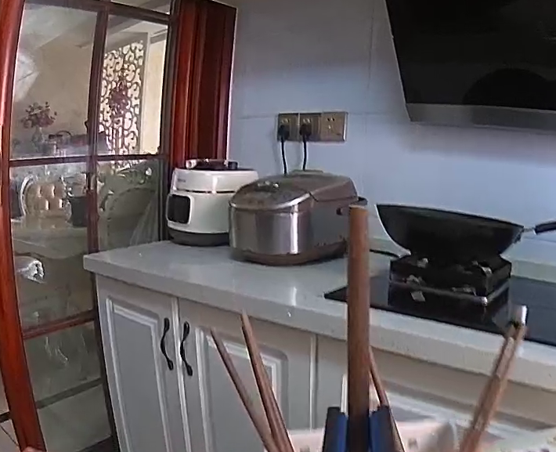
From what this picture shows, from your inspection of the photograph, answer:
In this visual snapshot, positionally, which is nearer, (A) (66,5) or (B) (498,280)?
(B) (498,280)

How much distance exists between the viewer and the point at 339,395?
81.8cm

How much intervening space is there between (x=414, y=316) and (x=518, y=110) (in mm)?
588

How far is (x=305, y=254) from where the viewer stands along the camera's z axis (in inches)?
45.99

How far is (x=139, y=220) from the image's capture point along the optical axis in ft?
5.511

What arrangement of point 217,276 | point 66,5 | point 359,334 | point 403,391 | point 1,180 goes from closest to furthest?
point 359,334
point 403,391
point 217,276
point 1,180
point 66,5

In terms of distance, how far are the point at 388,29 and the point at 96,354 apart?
1381mm

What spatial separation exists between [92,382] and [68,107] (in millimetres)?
899

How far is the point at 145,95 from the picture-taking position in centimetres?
161.4

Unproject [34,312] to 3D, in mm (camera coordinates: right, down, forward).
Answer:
(-755, 229, 1331)

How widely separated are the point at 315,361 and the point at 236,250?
45.1 cm

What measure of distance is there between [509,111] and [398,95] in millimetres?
363

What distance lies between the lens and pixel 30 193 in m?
1.307

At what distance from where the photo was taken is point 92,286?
4.695 ft

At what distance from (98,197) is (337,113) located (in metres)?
0.801

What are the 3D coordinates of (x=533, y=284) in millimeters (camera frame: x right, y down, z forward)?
(573, 120, 976)

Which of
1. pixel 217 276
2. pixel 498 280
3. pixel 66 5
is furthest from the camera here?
pixel 66 5

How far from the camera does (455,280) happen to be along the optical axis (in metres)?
0.889

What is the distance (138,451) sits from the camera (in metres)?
1.324

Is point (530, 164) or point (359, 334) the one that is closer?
point (359, 334)

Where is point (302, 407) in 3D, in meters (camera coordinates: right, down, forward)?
(0.042, 0.346, 0.881)

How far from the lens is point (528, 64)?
926mm

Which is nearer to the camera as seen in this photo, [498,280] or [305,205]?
[498,280]
